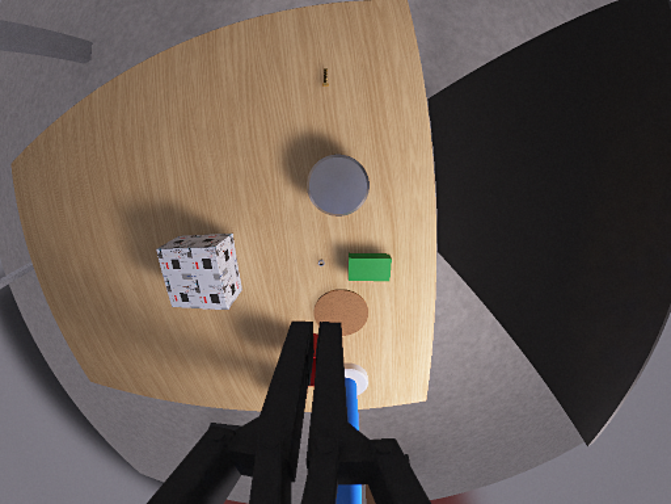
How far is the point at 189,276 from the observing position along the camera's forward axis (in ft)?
1.209

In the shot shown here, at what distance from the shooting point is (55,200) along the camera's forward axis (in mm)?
397

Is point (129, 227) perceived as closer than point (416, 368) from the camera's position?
Yes

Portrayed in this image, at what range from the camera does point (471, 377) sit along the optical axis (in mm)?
1746

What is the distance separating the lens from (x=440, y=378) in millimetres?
1742

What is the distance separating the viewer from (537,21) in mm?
892

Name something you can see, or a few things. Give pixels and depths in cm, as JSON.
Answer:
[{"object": "box", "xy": [201, 271], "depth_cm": 36.5}, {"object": "block", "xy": [370, 267], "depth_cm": 40.6}, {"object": "can", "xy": [337, 185], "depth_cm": 35.5}, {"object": "coaster", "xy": [342, 310], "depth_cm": 45.5}]

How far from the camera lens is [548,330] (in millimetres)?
500

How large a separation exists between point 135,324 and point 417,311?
612mm

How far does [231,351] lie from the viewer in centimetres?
50.2

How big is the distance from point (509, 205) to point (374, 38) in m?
0.582

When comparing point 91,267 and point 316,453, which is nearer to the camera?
point 316,453

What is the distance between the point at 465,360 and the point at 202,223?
189.8cm

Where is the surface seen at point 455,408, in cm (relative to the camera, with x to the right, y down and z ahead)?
(101.1, 132.0, 187.8)

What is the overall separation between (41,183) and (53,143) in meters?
0.120

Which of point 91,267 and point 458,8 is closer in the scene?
point 91,267

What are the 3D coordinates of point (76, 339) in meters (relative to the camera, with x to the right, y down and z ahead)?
(-0.807, 0.272, 0.543)

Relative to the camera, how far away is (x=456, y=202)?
1.053m
